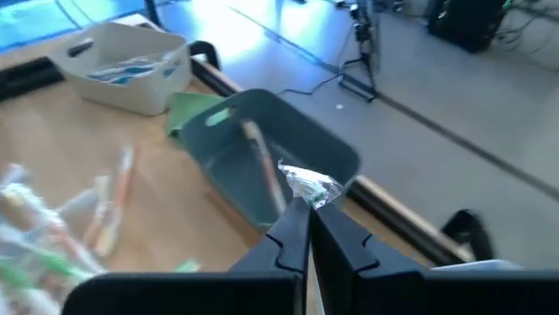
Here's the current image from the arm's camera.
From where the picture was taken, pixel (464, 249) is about thirty-three centimetres away.
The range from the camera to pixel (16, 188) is thirty-four centimetres.
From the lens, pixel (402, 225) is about thirty-six centimetres away.
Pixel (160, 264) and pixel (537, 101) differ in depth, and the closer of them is pixel (160, 264).
